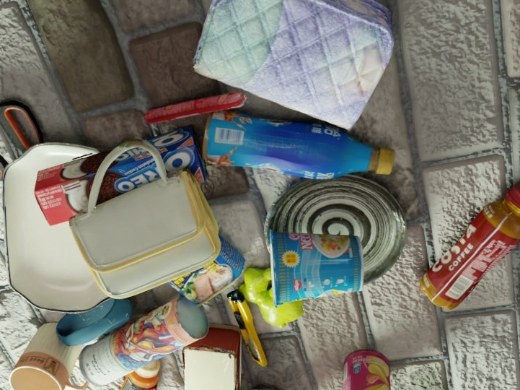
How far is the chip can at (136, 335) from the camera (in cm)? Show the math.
Opposite edges: (81, 372), (204, 310)
Physical span across the line of sight: about 20.5 cm
Span in the image = sqrt((204 - 81)^2 + (372 - 310)^2) = 138 px
Focal length: about 660 px
Depth = focal length * physical span / span in the image = 660 * 20.5 / 138 = 98.0 cm
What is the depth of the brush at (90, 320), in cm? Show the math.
Opposite edges: (56, 335), (132, 308)
Physical span across the line of sight: about 12.1 cm
Span in the image = sqrt((132 - 56)^2 + (335 - 308)^2) = 81 px
Depth = focal length * physical span / span in the image = 660 * 12.1 / 81 = 98.6 cm
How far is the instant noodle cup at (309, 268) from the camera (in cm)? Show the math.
Opposite edges: (270, 267), (362, 267)
Physical span across the line of sight: about 11.4 cm
Span in the image = 362 - 270 = 92 px
Depth = focal length * physical span / span in the image = 660 * 11.4 / 92 = 81.8 cm
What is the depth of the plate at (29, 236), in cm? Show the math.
Opposite edges: (48, 142), (58, 311)
Physical span across the line of sight: about 23.1 cm
Span in the image = sqrt((58 - 48)^2 + (311 - 142)^2) = 169 px
Depth = focal length * physical span / span in the image = 660 * 23.1 / 169 = 90.2 cm
